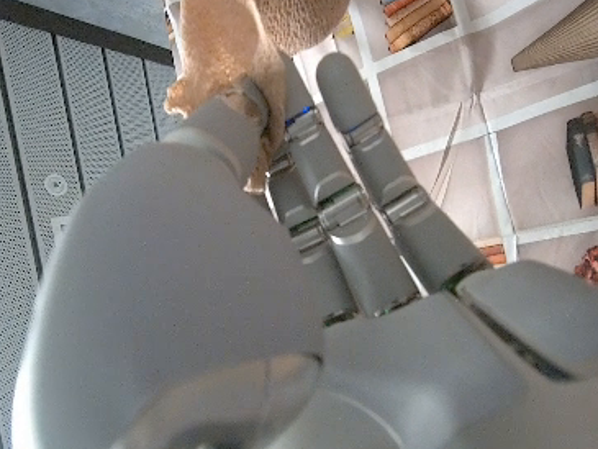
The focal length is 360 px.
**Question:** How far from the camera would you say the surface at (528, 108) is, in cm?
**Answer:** Maybe 56.8 centimeters.

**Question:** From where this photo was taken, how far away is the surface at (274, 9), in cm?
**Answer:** It's about 16.1 centimeters away.

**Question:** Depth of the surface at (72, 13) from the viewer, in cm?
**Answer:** Maybe 136.0 centimeters.

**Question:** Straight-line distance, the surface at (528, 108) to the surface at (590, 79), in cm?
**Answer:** About 7.5 centimeters apart.

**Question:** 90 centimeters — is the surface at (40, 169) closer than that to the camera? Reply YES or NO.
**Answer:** NO

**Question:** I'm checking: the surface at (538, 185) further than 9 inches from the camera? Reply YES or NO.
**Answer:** YES

